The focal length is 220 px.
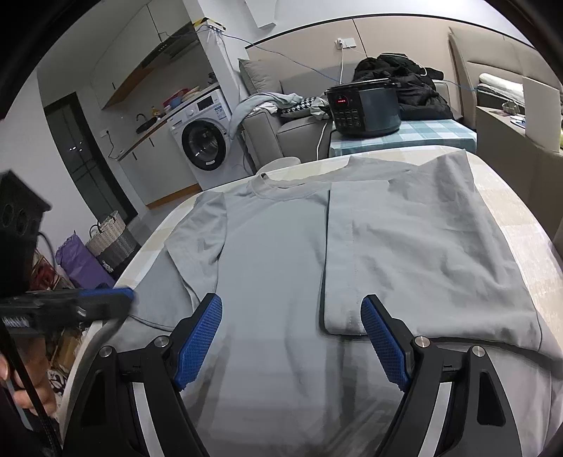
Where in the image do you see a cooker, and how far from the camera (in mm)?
[364, 109], 599 mm

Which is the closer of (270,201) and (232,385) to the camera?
(232,385)

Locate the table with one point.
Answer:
[510,210]

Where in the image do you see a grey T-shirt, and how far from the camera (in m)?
(281, 253), 0.197 m

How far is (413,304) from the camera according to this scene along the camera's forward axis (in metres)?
0.11

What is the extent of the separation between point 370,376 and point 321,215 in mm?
167

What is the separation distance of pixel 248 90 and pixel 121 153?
6.103 feet

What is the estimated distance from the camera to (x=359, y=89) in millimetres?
564

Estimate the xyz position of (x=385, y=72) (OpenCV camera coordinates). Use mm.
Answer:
(483, -851, 750)

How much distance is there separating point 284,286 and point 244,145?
5.126 ft

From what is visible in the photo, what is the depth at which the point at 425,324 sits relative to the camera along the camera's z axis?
101 mm

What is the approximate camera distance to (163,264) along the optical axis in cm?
25.4

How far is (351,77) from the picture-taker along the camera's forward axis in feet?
4.51

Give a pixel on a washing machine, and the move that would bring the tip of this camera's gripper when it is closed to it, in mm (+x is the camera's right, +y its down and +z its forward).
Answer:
(204,133), offset (-734, -958, 1442)

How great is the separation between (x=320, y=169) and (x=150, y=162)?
95.77 inches

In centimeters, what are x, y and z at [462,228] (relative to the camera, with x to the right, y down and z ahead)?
(14.0, -1.0, 13.3)

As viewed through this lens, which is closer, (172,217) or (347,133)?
(172,217)

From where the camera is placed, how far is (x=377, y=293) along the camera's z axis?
12.6cm

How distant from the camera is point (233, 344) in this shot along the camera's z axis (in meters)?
0.14

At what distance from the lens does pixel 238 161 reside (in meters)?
1.68

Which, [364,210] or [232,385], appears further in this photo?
[364,210]
